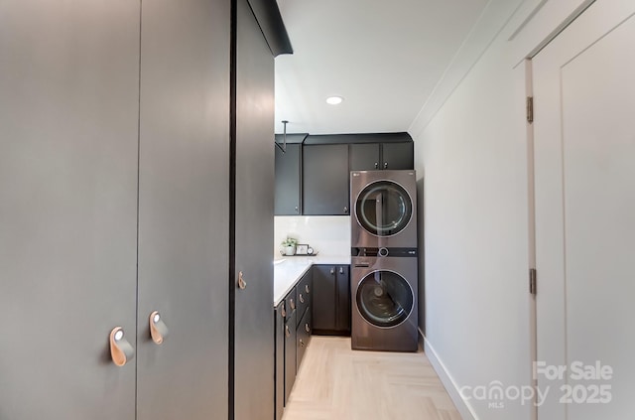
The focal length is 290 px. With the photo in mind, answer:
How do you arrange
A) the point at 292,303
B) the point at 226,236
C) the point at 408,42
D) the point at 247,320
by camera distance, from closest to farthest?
the point at 226,236 → the point at 247,320 → the point at 408,42 → the point at 292,303

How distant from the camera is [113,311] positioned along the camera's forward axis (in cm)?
53

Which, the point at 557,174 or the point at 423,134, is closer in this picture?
the point at 557,174

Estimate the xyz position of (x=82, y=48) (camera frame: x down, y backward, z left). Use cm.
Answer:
(-25, -46, 37)

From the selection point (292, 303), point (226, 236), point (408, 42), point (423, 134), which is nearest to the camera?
point (226, 236)

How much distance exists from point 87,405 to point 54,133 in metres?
0.43

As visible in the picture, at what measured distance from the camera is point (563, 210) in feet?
3.56

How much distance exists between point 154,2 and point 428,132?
2.71 metres

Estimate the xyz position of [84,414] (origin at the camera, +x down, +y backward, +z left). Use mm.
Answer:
(323, -465, 368)

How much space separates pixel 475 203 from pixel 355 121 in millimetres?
1654

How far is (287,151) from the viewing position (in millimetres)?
3635

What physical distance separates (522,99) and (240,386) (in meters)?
1.69

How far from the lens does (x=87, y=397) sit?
47cm

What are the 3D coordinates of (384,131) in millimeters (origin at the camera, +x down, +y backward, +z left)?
(-924, -3467, -790)

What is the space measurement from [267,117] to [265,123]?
2.1 inches

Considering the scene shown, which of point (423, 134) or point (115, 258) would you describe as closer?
point (115, 258)

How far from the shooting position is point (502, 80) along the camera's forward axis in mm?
1499

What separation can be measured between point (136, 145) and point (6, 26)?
0.78 feet

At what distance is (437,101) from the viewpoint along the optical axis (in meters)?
2.45

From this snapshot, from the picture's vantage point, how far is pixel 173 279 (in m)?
0.71

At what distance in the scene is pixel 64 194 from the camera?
1.44ft

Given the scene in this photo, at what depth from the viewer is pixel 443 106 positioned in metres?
2.46

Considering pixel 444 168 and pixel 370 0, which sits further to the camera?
pixel 444 168
